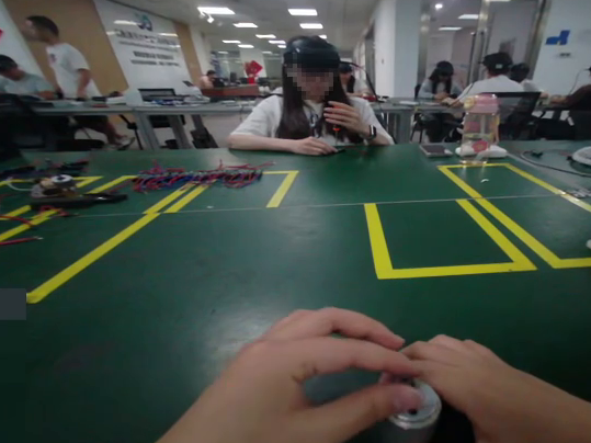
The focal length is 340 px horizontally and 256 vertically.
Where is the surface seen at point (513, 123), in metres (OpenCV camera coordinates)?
(1.587, -0.967, 2.175)

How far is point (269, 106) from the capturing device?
4.242 ft

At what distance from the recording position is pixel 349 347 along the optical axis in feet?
0.550

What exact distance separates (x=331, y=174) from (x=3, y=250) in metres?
0.712

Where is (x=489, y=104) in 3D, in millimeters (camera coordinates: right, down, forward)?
(451, -367, 705)

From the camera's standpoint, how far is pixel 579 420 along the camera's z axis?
149 mm

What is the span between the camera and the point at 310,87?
121.0cm

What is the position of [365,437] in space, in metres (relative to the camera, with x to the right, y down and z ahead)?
(0.045, 0.183, 0.214)

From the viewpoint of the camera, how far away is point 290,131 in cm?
124.2

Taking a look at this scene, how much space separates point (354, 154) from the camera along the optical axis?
3.536 feet

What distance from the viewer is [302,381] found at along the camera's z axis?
0.525ft

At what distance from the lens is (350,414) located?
153 millimetres

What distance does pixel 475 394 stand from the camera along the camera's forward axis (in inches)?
6.76
